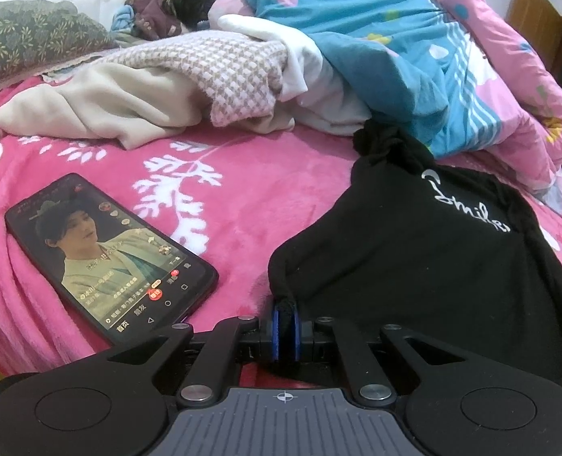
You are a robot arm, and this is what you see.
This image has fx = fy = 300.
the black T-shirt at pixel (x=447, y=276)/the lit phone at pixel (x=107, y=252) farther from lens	black T-shirt
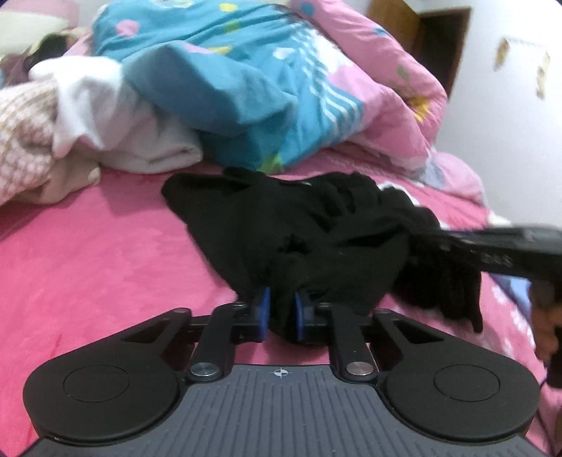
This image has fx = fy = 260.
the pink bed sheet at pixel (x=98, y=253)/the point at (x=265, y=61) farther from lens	point at (x=265, y=61)
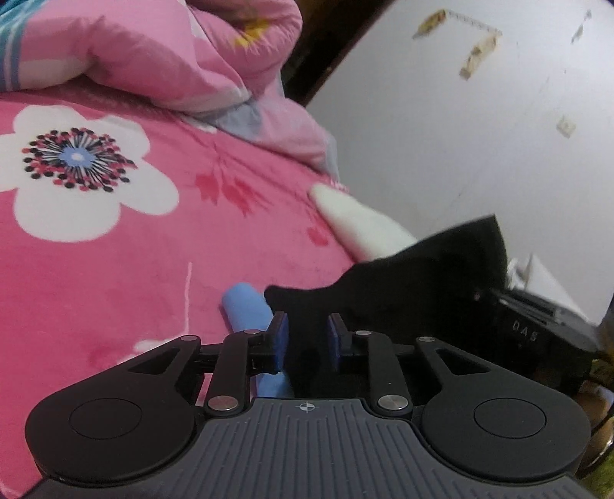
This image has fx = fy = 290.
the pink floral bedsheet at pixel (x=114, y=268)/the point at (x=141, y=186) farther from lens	point at (x=141, y=186)
